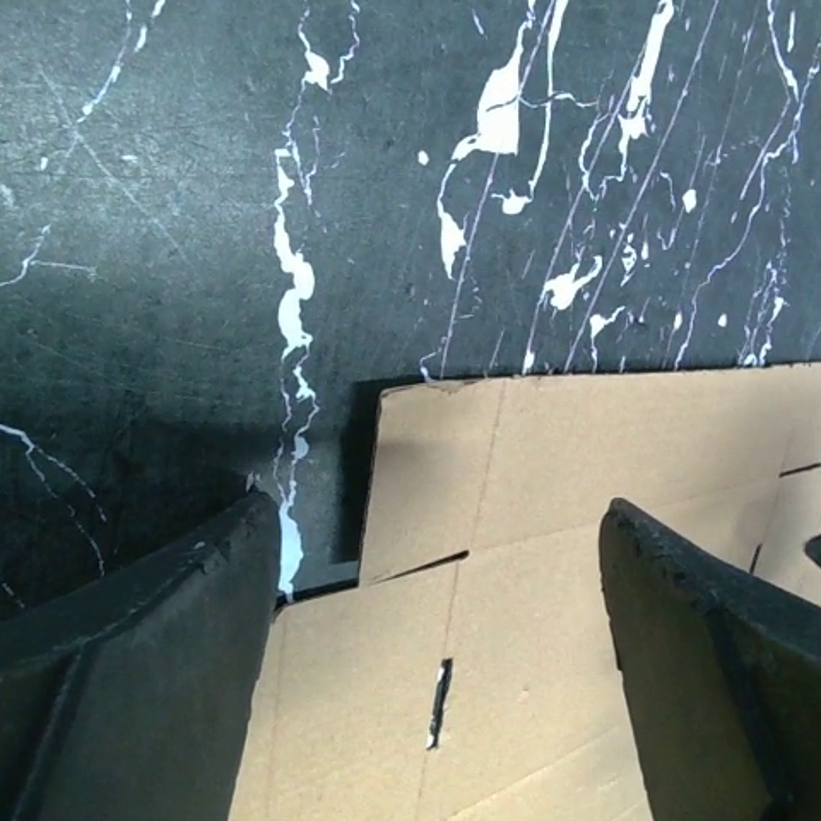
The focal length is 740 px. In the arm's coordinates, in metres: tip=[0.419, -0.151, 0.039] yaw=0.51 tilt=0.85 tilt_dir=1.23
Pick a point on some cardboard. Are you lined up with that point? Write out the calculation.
Cardboard: pixel (507, 454)
Spot straight below the gripper: (370, 470)
Offset right in the image ≈ 0.043 m
Offset up in the image ≈ -0.008 m, after correcting for the viewing angle (in raw pixels, the point is above the landing spot)
Image right, in the arm's axes = (cos(yaw), sin(yaw)) = (cos(0.51), sin(0.51)) = (0.873, 0.488)
Image up, in the arm's axes = (-sin(yaw), cos(yaw)) = (-0.488, 0.873)
Move = offset right × image right + offset up × image up = 0.043 × (0.873, 0.488) + (-0.008) × (-0.488, 0.873) = (0.041, 0.014) m
Target = tip + move = (0.419, -0.151) + (0.041, 0.014) = (0.460, -0.137) m
Distance to move = √(0.041² + 0.014²) = 0.043 m
Lined up (within 0.02 m)? 0.043 ≥ 0.02, so no
